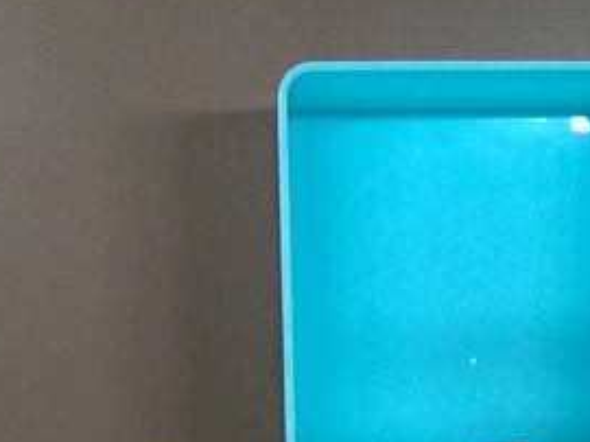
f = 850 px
Q1. Under 900 mm from the camera, the spot at pixel x=549, y=305?
A1. yes

Q2. What depth does the camera see the spot at pixel x=171, y=261 at? No need to be exact.
A2. approximately 474 mm

Q3. What's the range from the camera to the spot at pixel x=376, y=425? No need to be exact.
A3. approximately 491 mm

Q4. From the camera's point of view, which is nearer: the spot at pixel x=7, y=226 or the spot at pixel x=407, y=68?
A4. the spot at pixel x=407, y=68

Q5. What's the straight distance from the spot at pixel x=376, y=425 over to the spot at pixel x=269, y=84? No need to be exact.
A5. approximately 205 mm

